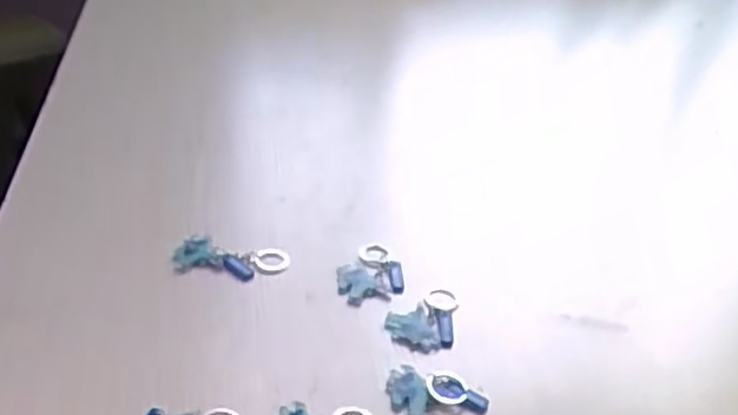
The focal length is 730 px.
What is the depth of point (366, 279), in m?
0.542
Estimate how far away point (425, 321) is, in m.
0.509
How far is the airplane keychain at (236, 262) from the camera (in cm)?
54.8
